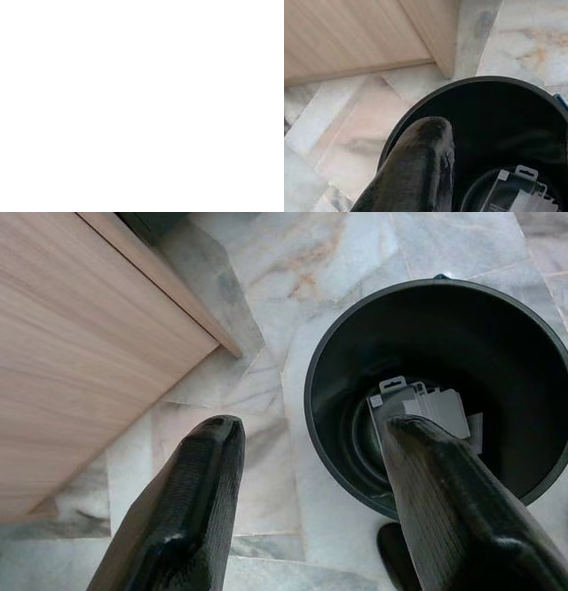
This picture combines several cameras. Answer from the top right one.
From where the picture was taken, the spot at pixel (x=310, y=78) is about 40.4 inches away.
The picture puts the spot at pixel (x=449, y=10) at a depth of 37.5 inches.
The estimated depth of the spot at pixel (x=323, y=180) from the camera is 36.6 inches.
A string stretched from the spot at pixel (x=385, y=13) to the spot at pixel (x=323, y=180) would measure 16.9 inches.
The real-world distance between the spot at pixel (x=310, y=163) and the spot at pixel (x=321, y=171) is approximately 1.6 inches.
